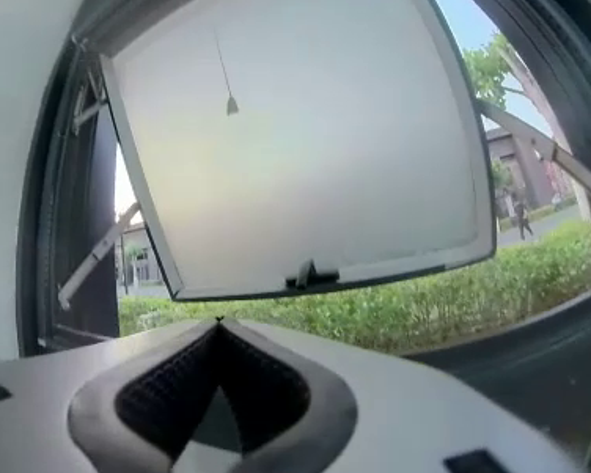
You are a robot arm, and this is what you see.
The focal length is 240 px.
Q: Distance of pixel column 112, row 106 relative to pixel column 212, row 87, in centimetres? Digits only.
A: 30
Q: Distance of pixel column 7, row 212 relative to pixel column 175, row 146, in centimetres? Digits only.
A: 41
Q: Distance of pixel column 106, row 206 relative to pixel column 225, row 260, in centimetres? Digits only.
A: 33
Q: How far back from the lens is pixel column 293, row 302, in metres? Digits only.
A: 1.29
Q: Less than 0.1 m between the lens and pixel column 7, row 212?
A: No
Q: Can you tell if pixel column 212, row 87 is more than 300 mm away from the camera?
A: Yes
